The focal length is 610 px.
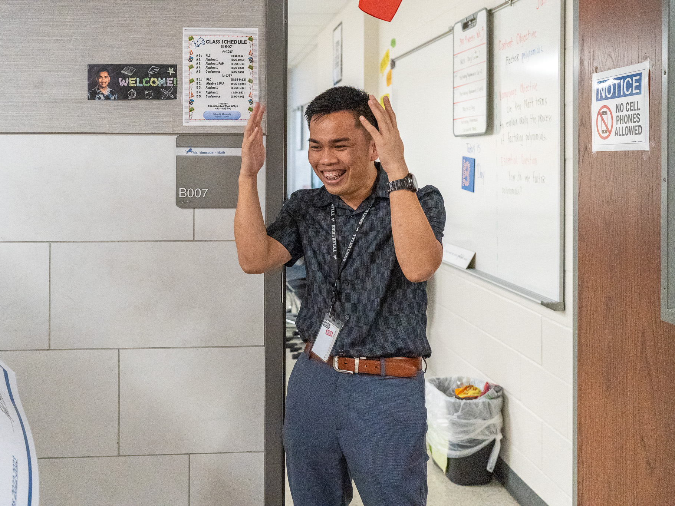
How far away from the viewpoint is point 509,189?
2.64m

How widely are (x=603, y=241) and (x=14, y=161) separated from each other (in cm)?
172

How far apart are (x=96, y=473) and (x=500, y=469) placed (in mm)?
1873

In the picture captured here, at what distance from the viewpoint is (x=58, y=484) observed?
165 cm

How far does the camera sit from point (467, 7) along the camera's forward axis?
299 centimetres

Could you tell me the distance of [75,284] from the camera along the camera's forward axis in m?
1.64

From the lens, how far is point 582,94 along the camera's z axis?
2018mm

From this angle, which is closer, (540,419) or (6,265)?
(6,265)

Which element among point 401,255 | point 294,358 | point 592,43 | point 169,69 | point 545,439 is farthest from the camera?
point 294,358

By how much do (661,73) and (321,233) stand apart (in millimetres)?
991

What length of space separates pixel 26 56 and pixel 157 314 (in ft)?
2.45

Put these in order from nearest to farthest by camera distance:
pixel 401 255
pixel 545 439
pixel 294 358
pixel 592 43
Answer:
pixel 401 255
pixel 592 43
pixel 545 439
pixel 294 358

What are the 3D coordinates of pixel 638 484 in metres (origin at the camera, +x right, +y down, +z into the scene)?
(0.86, 0.66, 1.74)

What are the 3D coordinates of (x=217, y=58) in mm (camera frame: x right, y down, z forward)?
(-315, -513, 1603)

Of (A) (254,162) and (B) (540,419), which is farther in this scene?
(B) (540,419)

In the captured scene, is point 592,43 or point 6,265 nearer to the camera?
point 6,265

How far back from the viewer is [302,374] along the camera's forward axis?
1.53 metres

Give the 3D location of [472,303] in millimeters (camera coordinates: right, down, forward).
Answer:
(688, 256, 3103)

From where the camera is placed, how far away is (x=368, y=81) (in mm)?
4874

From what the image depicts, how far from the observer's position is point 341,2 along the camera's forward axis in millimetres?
5496

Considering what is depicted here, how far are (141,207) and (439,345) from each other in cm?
247

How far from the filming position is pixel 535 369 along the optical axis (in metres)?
2.45

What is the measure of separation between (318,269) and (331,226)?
4.4 inches
